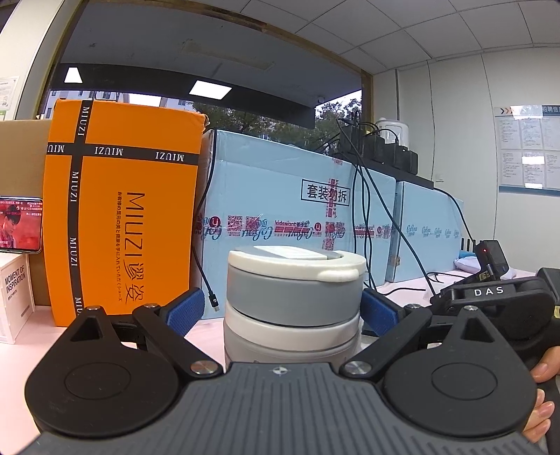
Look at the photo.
Q: Which sits closer to the camera, the spot at (477, 208) or the spot at (308, 333), in this frame?
A: The spot at (308, 333).
Q: Nearer to camera: the upright grey-and-white cylindrical container near (293, 301), or the spot at (246, 13)?
A: The upright grey-and-white cylindrical container near (293, 301).
Q: distance camera the spot at (201, 73)
A: 3.26 m.
Q: Which is the more distant of the spot at (483, 177) and the spot at (232, 201)?
A: The spot at (483, 177).
Q: Let me know the depth of the spot at (452, 54).
A: 1.90 m.
